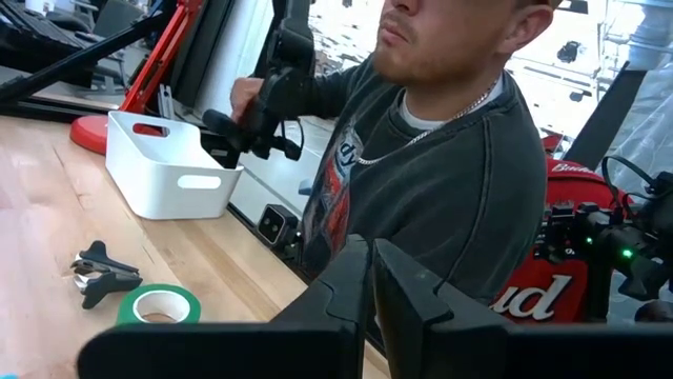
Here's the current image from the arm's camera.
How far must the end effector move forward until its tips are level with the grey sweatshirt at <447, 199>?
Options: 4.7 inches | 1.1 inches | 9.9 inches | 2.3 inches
9.9 inches
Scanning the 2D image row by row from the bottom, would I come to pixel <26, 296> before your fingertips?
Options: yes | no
yes
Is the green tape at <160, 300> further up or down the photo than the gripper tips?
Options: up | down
down
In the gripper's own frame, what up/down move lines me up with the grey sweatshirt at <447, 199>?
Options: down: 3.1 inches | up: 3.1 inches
down: 3.1 inches
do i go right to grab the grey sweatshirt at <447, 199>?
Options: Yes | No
Yes
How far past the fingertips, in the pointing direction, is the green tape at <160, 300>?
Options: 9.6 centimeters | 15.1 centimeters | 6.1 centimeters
15.1 centimeters
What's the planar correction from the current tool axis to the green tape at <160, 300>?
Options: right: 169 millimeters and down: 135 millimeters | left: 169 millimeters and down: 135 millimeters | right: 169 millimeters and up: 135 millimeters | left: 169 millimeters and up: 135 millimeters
left: 169 millimeters and down: 135 millimeters
